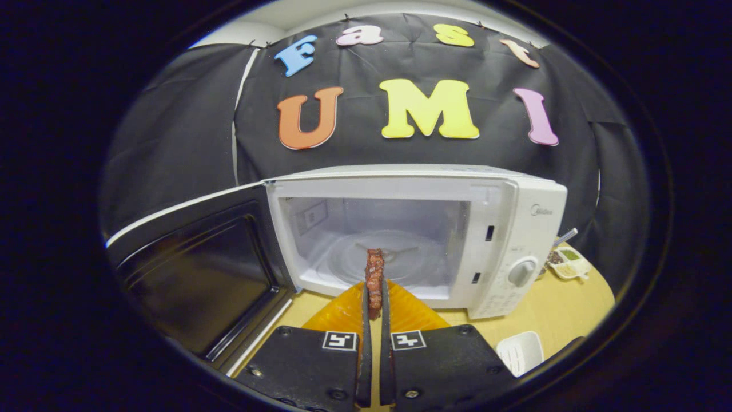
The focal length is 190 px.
The actual distance between the spot at column 262, row 141 and the spot at column 259, row 273 is close to 67.3 cm.
From the lens, the spot at column 349, row 99 is about 58.9 cm away.
The Euclidean distance from the spot at column 349, row 99 to the spot at column 219, row 195 measures 64.0 cm.
From the viewpoint of this photo, the spot at column 262, row 141 is 64.5 cm away.
The straight-line distance between the spot at column 396, row 128 and the spot at column 227, row 141 is 77.8 cm.
Between the spot at column 219, row 195 and the spot at column 227, row 141, the object deeper in the scene is the spot at column 227, row 141.
Looking at the spot at column 396, row 128 and the spot at column 277, row 285, the camera sits closer to the spot at column 277, row 285.
